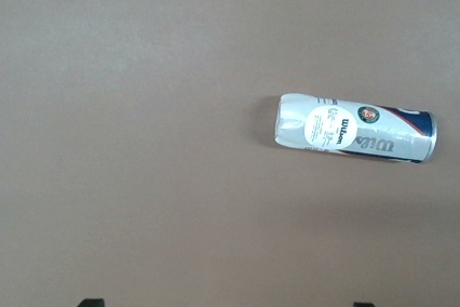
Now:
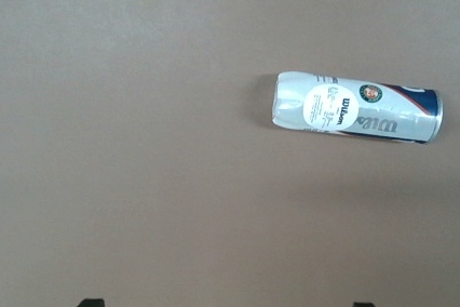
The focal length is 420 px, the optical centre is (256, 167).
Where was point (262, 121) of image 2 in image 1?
[265, 140]
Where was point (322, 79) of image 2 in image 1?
[322, 101]
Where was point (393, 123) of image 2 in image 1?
[390, 143]
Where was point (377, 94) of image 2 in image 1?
[374, 115]
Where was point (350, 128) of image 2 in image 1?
[349, 147]
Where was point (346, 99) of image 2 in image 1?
[345, 120]
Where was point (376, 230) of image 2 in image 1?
[374, 247]
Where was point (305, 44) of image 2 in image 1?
[306, 68]
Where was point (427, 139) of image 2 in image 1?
[422, 159]
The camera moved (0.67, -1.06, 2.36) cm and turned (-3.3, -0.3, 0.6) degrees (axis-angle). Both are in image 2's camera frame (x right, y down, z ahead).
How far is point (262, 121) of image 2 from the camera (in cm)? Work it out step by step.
Same point in image 1: (265, 140)
Lens distortion: small
Without the rotation = (265, 140) rotated by (3.3, 0.3, -0.6) degrees = (267, 115)
Parallax in y = 115 - 121 = -6 px, too small to triangulate
Depth by eye: about 60.4 cm
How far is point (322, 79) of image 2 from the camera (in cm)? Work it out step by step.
Same point in image 1: (322, 101)
Lens distortion: small
Without the rotation = (322, 101) rotated by (3.3, 0.3, -0.6) degrees = (324, 75)
Parallax in y = 75 - 79 = -4 px, too small to triangulate
Depth by eye: about 53.7 cm
